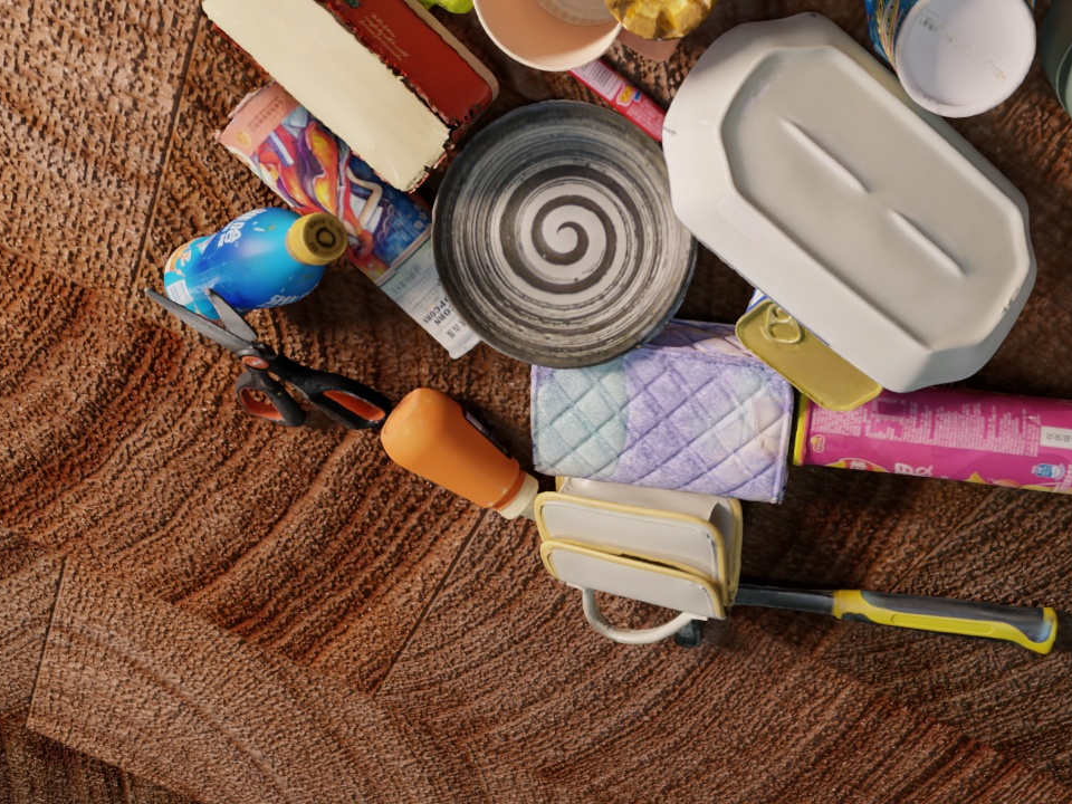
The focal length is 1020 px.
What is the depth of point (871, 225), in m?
0.604
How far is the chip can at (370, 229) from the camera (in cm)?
71.0
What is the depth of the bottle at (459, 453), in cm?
83.4
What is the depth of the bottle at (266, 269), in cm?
69.5
